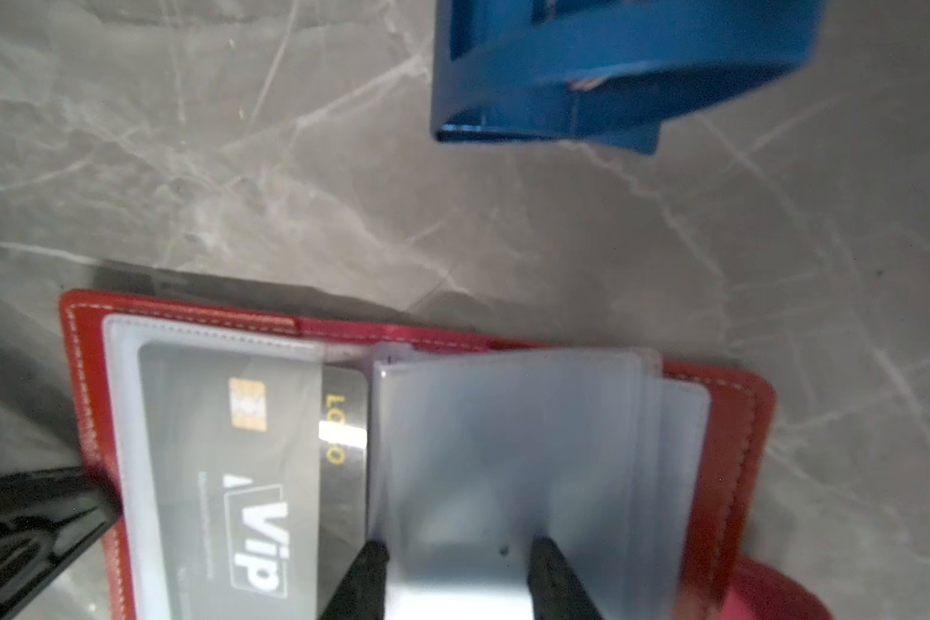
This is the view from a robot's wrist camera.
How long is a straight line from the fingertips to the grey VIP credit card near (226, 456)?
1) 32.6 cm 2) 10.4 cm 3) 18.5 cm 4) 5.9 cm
4)
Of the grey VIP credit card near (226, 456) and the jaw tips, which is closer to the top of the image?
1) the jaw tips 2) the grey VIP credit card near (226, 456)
2)
